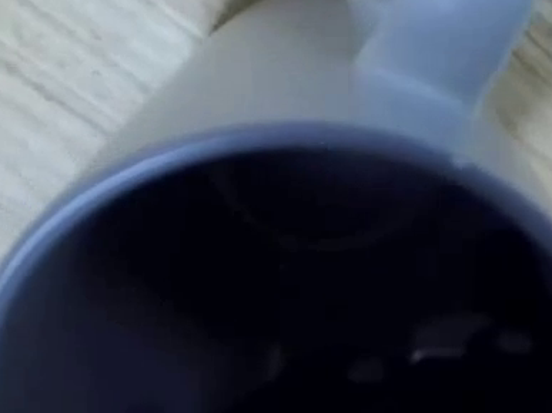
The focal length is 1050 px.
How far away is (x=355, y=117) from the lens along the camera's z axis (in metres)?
0.121

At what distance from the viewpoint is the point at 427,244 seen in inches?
9.69

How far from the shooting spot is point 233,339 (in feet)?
0.715

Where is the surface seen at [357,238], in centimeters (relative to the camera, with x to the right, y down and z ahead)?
(2.0, 0.8, 25.3)

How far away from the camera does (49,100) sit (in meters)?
0.257

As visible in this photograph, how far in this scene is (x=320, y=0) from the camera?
0.700 ft

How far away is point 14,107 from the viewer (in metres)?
0.258

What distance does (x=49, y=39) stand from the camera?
0.250m

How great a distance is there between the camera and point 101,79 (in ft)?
0.831

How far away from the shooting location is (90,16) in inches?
9.73
